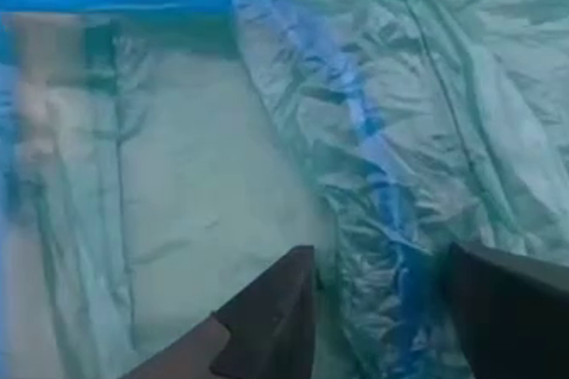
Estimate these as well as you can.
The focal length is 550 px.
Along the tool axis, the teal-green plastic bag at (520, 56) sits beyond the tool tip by 22 millimetres.
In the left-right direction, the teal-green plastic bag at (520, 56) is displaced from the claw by 30 millimetres to the right.
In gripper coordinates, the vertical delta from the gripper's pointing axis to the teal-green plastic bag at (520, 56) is 38 millimetres up.
